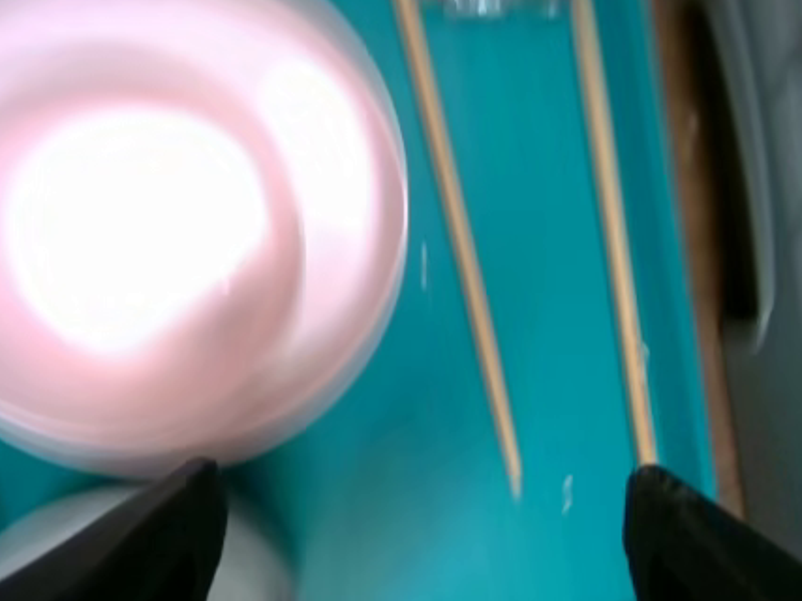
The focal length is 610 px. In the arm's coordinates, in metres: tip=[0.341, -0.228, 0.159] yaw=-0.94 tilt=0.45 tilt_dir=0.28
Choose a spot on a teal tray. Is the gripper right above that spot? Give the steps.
Teal tray: at (408, 528)
Spot straight below the gripper: (362, 343)
Error right in the picture ≈ 0.022 m
Error up in the picture ≈ -0.083 m
Picture right, in the arm's axes = (cos(yaw), sin(yaw)) = (cos(-0.94), sin(-0.94)) = (0.590, -0.808)
Picture up, in the arm's axes = (-sin(yaw), cos(yaw)) = (0.808, 0.590)
Move = error right × picture right + error up × picture up = 0.022 × (0.590, -0.808) + (-0.083) × (0.808, 0.590) = (-0.054, -0.067) m
Goal = tip + move = (0.341, -0.228) + (-0.054, -0.067) = (0.287, -0.295) m
Distance to move = √((-0.054)² + (-0.067)²) = 0.086 m
Lined up (within 0.02 m)? 0.086 ≥ 0.02, so no
